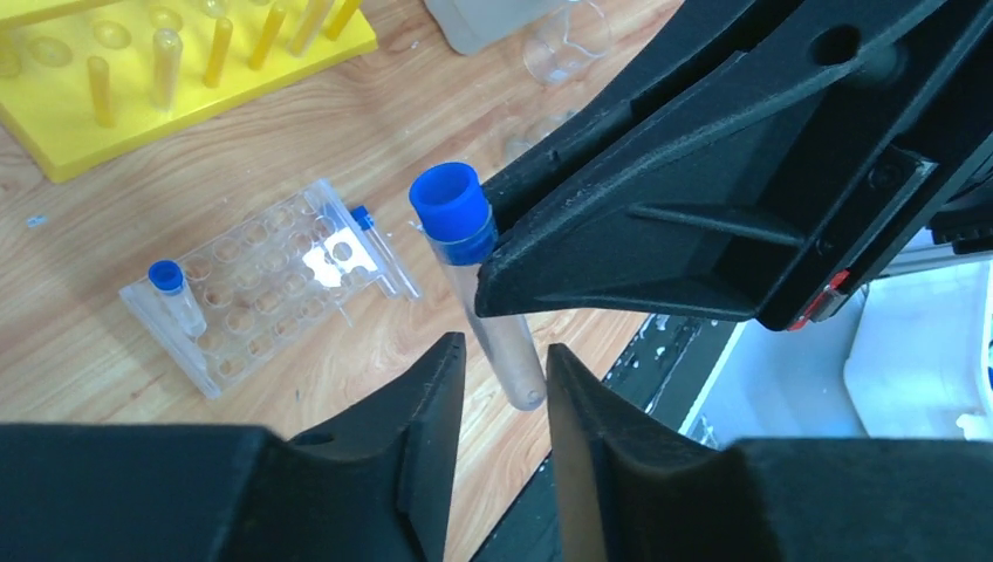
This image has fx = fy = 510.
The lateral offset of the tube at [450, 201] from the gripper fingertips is 9 mm to the left.
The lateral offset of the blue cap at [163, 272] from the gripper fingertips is 160 mm to the left.
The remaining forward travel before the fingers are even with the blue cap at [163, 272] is 70 mm.
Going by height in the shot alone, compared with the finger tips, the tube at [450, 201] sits higher.
